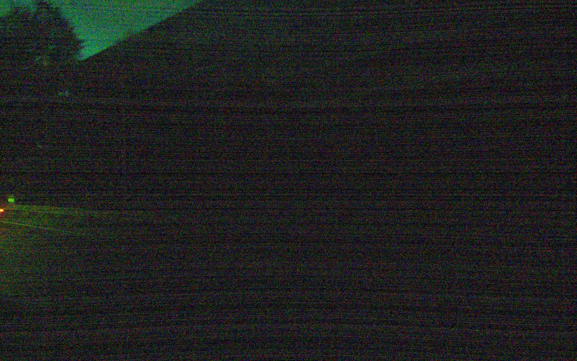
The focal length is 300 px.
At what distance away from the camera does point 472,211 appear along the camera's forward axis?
8.23m

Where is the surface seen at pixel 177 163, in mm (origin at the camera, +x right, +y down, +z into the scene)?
(-10144, -2005, 26947)

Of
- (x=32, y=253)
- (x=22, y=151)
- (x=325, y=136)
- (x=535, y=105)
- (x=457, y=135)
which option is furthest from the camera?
(x=22, y=151)

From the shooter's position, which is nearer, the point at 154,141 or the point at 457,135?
the point at 457,135

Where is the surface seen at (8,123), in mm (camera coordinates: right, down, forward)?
(-19122, -4112, 20153)

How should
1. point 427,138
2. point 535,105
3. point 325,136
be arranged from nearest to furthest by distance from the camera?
point 535,105, point 427,138, point 325,136

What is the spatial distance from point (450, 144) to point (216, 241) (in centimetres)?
1178

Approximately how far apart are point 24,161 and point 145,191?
17402mm

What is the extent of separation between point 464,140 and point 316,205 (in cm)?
853

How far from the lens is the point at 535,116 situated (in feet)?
41.3

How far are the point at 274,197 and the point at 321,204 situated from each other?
2.46m

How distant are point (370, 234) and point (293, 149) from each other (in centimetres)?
1332

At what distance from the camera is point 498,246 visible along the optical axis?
16.0 feet

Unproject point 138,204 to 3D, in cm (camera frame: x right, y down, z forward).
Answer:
(-776, 89, 1528)

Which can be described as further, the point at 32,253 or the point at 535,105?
the point at 535,105

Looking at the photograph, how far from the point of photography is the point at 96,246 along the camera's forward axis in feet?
25.2

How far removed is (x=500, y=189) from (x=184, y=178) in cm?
1485

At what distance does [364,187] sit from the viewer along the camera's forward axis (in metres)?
10.2

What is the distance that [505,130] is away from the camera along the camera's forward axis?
1309cm

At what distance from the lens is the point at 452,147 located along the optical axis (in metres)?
13.8

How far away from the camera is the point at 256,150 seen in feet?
68.6

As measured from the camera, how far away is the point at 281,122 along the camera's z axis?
69.1 ft

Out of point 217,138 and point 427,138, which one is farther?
point 217,138
